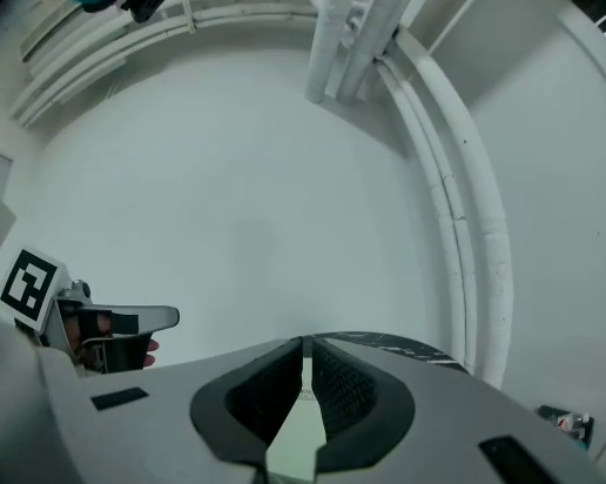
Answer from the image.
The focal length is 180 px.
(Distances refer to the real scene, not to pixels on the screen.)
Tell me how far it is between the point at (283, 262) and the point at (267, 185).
About 380 millimetres apart.

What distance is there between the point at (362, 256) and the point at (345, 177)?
Estimated: 416 millimetres.

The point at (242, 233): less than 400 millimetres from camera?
No

